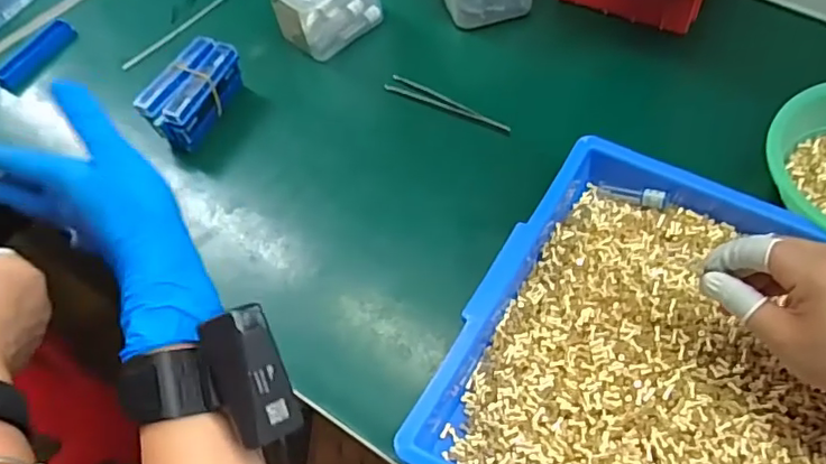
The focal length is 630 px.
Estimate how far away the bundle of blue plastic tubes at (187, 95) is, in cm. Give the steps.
Edge pixels: (236, 50), (157, 132)
True size across the view ≈ 10.1 cm
Apparent size = √((236 - 157)² + (132 - 50)²) = 114 px
Distance from the camera = focal length × true size / apparent size = 630 × 10.1 / 114 = 55.8 cm
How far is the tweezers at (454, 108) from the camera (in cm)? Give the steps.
Edge pixels: (385, 83), (510, 130)
True size across the view ≈ 12.3 cm
Apparent size = √((510 - 385)² + (130 - 83)²) = 134 px
Distance from the camera = focal length × true size / apparent size = 630 × 12.3 / 134 = 57.8 cm
